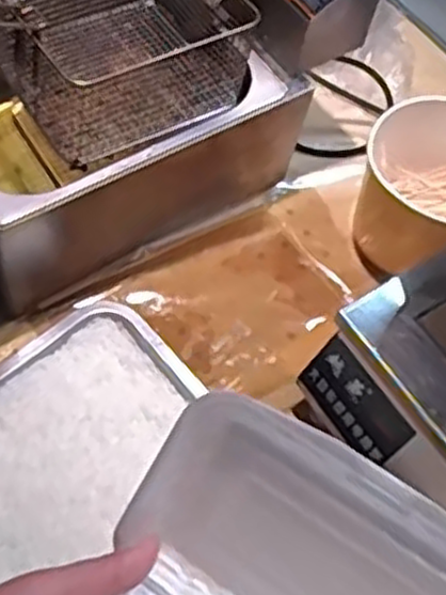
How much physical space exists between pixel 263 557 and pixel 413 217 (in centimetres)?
48.1

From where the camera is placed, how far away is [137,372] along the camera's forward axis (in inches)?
29.59

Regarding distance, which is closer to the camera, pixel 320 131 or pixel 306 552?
pixel 306 552

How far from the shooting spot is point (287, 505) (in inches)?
16.50

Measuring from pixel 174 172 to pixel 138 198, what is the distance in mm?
42

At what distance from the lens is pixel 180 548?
0.433 meters

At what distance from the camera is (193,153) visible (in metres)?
0.743

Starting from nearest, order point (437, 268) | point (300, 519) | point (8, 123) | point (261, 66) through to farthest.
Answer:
1. point (300, 519)
2. point (437, 268)
3. point (261, 66)
4. point (8, 123)

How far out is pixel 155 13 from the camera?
31.72 inches

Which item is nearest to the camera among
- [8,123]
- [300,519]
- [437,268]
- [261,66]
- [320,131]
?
[300,519]

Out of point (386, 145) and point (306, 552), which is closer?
point (306, 552)

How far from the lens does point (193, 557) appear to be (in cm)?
43.4

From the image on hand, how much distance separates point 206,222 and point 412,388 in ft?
1.028

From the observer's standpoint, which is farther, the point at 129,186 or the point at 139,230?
the point at 139,230

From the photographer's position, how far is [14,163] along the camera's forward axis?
0.818 m

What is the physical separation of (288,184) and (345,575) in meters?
0.552

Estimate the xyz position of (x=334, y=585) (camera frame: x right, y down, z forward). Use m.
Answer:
(0.052, 0.136, 0.420)

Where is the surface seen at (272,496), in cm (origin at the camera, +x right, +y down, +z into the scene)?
(2.3, 9.6, 41.9)

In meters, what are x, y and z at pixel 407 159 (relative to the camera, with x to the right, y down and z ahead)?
(0.194, -0.148, 0.861)

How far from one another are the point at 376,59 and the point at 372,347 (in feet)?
1.523

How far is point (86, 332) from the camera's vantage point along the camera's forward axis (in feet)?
2.456

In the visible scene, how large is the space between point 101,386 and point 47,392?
51 millimetres

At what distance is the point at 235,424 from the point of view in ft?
1.343
